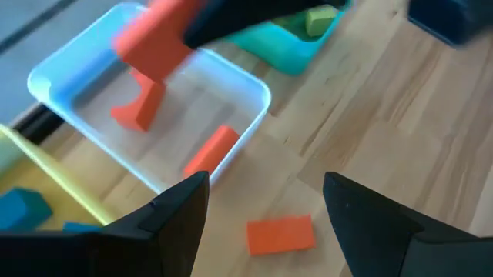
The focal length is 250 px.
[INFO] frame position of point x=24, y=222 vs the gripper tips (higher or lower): Lower
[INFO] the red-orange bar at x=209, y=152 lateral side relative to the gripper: Left
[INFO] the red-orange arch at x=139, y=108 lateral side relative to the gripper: Left
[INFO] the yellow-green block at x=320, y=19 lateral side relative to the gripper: Right
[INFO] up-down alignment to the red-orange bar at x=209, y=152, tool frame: Down by 1.4 in
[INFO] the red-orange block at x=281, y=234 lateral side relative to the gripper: Right
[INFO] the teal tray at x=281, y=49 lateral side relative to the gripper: Right
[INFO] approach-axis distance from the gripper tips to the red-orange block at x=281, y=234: 3.4 in
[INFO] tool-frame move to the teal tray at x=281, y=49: Right by 1.0 in, up by 2.2 in, forward by 7.5 in
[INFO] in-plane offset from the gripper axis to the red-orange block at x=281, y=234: Right by 0.8 in, down by 4.0 in
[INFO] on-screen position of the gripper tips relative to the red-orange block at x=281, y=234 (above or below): Above
